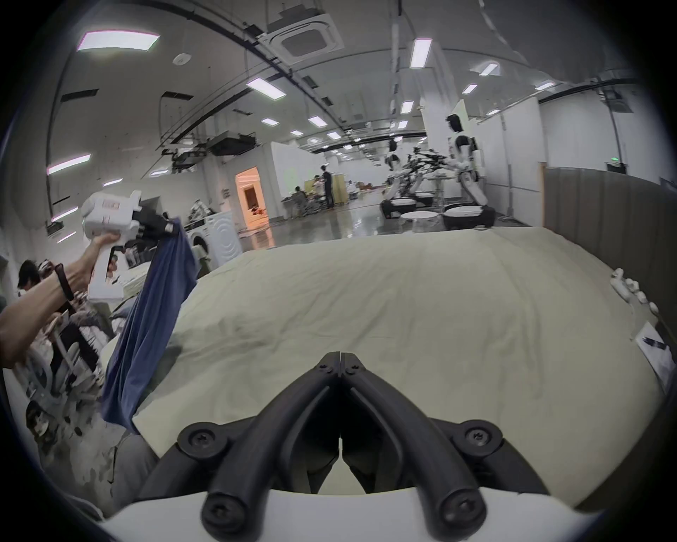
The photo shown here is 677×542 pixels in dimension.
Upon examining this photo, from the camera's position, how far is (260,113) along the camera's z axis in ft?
20.30

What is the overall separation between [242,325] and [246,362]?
0.500 ft

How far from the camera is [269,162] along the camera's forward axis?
21.133ft

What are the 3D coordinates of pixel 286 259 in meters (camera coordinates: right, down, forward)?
(-0.258, -0.059, 0.966)

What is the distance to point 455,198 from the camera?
455.0 cm

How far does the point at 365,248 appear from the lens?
0.88 metres

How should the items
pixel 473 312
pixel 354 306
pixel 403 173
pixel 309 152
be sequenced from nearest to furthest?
pixel 473 312 < pixel 354 306 < pixel 403 173 < pixel 309 152

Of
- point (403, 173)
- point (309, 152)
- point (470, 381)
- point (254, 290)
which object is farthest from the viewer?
point (309, 152)

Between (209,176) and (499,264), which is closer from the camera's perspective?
(499,264)

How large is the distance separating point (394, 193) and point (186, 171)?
7490 mm

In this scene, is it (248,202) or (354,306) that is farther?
(248,202)

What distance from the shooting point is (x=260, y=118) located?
645.8 centimetres

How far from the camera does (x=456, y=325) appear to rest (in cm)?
33.8

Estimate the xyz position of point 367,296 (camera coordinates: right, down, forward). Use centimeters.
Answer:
(7.3, 6.4, 50.8)

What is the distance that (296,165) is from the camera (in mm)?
7603

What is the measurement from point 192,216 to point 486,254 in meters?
3.23

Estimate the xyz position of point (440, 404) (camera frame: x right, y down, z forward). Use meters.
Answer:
(0.137, 0.179, 0.208)

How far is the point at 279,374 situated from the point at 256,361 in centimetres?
6.9

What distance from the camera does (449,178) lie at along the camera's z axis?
3014mm

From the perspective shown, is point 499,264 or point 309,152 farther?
point 309,152

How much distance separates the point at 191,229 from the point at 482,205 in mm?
3935

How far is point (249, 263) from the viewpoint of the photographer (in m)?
1.04

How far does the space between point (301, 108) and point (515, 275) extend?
8972 mm
